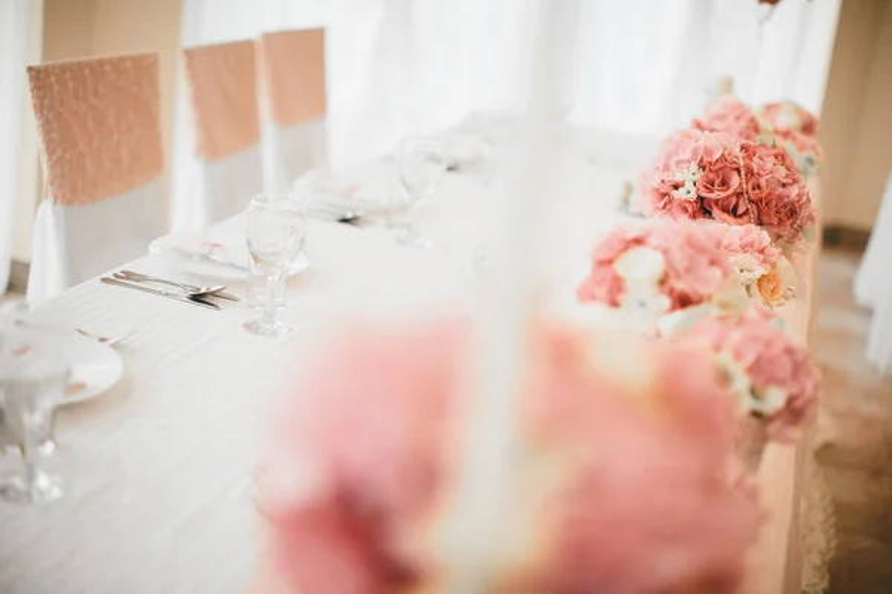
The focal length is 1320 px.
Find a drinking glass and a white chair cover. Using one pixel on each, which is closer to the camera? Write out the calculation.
Drinking glass: pixel (272, 256), depth ≈ 181.5 cm
White chair cover: pixel (94, 168), depth ≈ 253.0 cm
Depths: 181.5 < 253.0
Answer: drinking glass
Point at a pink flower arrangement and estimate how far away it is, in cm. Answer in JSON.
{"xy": [729, 184], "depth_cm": 199.0}
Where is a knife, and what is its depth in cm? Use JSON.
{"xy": [159, 293], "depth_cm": 190.5}
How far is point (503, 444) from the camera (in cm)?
97.4
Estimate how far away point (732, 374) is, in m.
1.424
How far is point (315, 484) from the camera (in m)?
1.079
